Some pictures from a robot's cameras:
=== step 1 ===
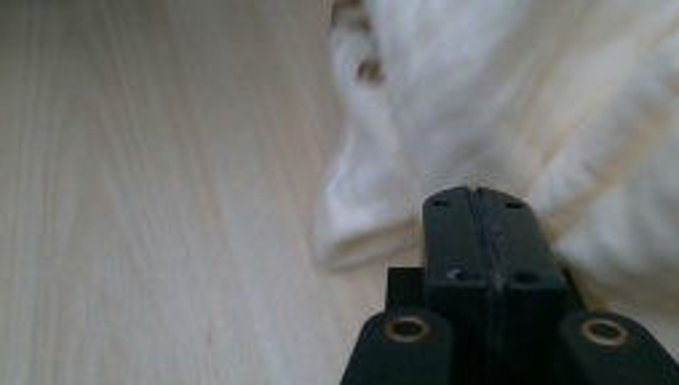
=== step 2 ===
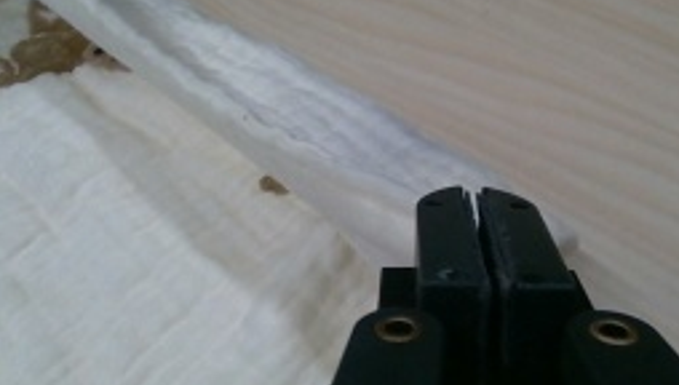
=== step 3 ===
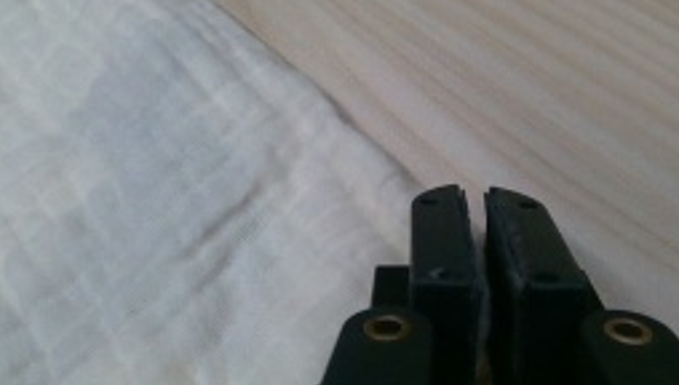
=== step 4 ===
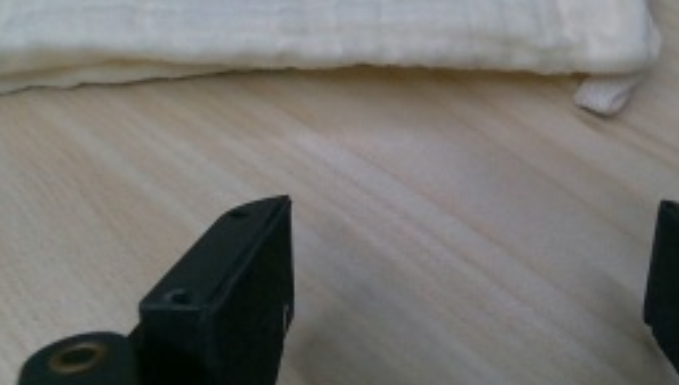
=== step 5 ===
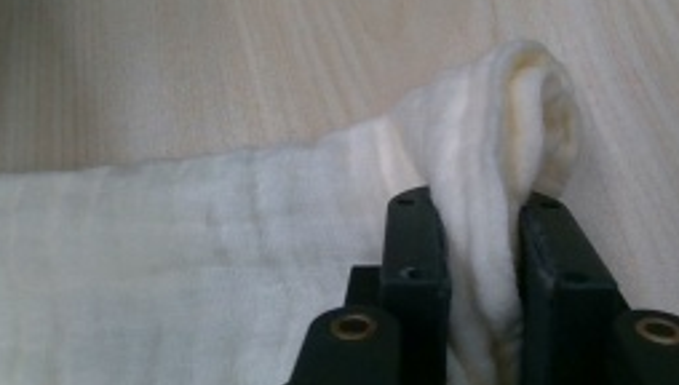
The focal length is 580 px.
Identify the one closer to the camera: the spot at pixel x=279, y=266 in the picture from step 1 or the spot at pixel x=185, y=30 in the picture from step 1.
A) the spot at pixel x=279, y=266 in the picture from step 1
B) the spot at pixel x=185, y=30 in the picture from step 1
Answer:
A
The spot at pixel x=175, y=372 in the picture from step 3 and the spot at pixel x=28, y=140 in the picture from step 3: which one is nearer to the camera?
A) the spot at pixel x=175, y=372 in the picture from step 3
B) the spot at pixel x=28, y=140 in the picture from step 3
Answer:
A
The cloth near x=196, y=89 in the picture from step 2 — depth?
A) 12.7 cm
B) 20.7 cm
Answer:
B
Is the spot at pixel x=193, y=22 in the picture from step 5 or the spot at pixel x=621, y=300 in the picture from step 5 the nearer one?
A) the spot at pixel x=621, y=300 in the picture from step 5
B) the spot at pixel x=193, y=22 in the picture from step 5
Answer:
A
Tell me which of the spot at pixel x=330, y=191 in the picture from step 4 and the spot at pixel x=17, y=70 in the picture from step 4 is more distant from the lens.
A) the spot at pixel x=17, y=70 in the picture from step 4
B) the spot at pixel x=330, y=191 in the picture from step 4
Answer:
A
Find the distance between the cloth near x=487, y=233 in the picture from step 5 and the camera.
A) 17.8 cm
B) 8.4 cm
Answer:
B
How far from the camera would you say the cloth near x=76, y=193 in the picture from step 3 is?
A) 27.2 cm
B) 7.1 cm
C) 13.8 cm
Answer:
C
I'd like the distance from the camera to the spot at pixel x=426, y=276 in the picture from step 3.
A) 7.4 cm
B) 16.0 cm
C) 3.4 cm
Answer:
A
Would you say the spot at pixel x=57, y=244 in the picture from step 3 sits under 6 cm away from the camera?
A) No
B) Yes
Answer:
A
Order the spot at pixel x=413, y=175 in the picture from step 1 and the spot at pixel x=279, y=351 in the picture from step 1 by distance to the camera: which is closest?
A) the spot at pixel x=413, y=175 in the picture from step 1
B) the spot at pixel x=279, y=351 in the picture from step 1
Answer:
A
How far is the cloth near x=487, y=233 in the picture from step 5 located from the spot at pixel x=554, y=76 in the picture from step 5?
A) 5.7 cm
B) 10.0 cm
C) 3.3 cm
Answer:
C
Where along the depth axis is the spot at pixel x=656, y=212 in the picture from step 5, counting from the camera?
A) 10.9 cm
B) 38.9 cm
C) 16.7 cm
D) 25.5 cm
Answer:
A
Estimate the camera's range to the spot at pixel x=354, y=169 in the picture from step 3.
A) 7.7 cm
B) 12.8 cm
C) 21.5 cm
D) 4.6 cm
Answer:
B
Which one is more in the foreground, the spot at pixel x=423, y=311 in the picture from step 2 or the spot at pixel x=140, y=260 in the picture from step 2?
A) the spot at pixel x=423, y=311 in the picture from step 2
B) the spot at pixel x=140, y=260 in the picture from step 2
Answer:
A
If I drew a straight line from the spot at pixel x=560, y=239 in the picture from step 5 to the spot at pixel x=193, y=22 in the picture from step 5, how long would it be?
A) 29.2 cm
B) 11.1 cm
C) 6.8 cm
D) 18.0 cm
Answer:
B
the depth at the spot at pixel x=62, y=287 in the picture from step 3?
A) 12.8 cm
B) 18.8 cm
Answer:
A
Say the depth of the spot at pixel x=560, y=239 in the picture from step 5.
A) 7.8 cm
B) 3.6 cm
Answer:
A
